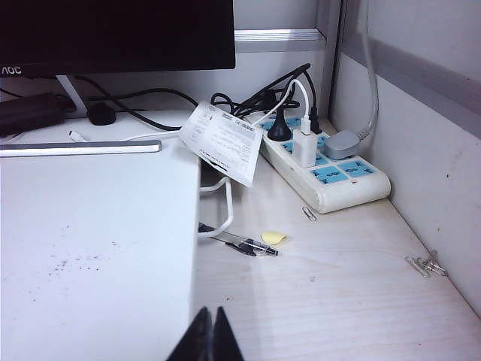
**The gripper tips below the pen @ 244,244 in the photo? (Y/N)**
Y

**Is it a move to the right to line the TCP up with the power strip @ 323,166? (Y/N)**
Y

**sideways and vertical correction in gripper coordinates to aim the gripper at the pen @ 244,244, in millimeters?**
right 4 millimeters and down 164 millimeters

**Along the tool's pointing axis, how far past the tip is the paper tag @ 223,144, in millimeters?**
331 millimeters

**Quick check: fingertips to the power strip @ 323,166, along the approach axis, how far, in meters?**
0.322 meters

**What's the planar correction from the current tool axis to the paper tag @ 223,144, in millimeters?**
left 25 millimeters and down 107 millimeters

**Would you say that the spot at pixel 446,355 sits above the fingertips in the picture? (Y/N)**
N

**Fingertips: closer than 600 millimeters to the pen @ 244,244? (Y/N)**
Y

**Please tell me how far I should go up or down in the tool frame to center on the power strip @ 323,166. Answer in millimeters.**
down 133 millimeters

